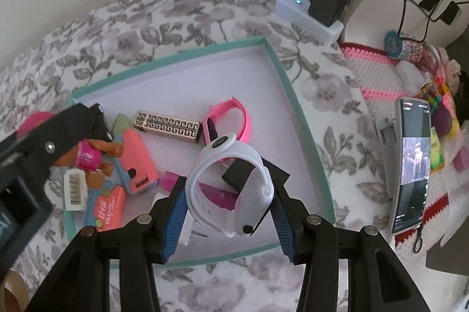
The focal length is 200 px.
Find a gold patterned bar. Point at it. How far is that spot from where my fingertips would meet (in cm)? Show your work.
Where the fingertips would meet: at (228, 184), depth ≈ 12.9 cm
Gold patterned bar: at (167, 126), depth ≈ 21.2 cm
Forward = object depth − fingertip depth = 21.2 − 12.9 = 8.3 cm
Right of the fingertips ≈ -6.5 cm
Down from the fingertips ≈ -3.9 cm
Total distance = √(forward² + right² + down²) = √(8.3² + (-6.5)² + (-3.9)²) = 11.2 cm
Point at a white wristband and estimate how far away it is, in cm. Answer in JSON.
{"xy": [249, 189], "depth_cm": 10.9}
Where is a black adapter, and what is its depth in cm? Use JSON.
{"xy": [317, 11], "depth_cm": 23.5}
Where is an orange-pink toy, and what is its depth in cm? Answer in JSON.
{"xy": [137, 160], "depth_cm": 19.4}
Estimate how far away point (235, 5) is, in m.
0.309
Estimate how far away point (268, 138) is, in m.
0.218
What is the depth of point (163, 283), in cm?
16.4
